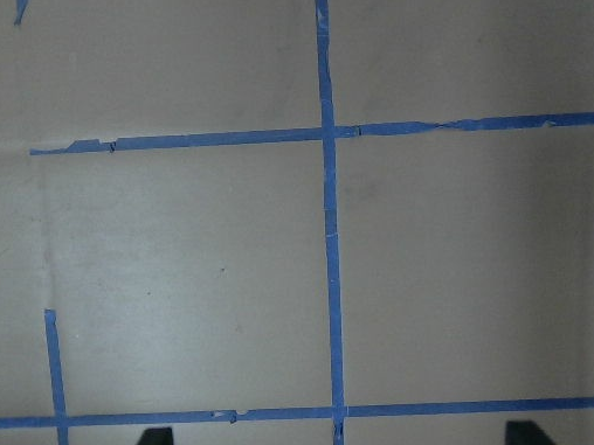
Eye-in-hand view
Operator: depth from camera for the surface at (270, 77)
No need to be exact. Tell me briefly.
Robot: 44 centimetres, roughly.
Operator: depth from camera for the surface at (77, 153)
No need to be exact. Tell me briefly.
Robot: 46 centimetres, roughly.
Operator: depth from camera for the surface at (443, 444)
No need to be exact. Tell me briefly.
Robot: 47 centimetres, roughly.
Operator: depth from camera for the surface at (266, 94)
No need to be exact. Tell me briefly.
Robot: 45 centimetres, roughly.
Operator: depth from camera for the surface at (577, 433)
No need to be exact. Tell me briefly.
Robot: 46 centimetres, roughly.
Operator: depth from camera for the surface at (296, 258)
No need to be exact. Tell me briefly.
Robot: 46 centimetres, roughly.
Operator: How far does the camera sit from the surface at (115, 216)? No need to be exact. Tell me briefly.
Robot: It's roughly 46 centimetres from the lens.
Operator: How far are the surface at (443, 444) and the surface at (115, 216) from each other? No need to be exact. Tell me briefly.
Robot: About 35 centimetres apart.
